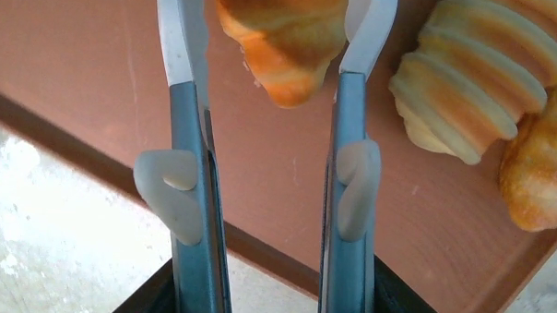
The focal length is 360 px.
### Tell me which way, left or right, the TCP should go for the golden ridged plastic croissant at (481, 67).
Right

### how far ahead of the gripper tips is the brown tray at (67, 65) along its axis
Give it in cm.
10.1 cm

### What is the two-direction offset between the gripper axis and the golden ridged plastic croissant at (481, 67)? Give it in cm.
Right by 8.6 cm, then up by 3.3 cm

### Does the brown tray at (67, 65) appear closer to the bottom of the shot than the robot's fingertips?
No

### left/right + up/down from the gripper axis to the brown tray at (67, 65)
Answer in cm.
Left by 10.0 cm, then up by 2.7 cm

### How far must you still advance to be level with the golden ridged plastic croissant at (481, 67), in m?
0.078 m

